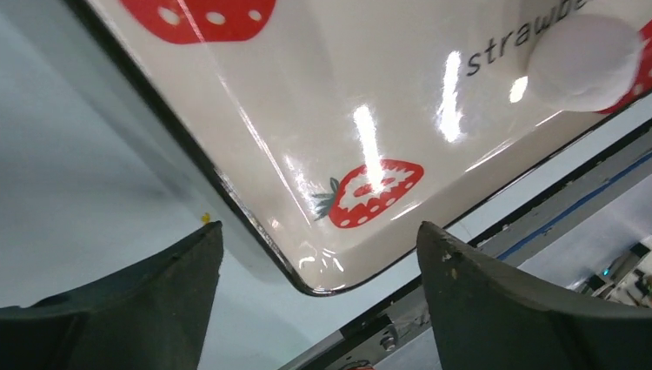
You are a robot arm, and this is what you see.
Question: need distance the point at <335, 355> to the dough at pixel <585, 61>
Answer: about 28.5 centimeters

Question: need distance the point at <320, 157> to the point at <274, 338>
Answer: about 15.8 centimeters

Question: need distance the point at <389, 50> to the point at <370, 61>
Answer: about 0.9 centimeters

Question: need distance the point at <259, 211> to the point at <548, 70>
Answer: about 15.7 centimeters

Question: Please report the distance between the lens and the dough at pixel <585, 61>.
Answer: about 17.2 centimeters

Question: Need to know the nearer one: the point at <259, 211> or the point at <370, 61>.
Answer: the point at <370, 61>

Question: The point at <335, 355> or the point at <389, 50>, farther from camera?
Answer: the point at <335, 355>

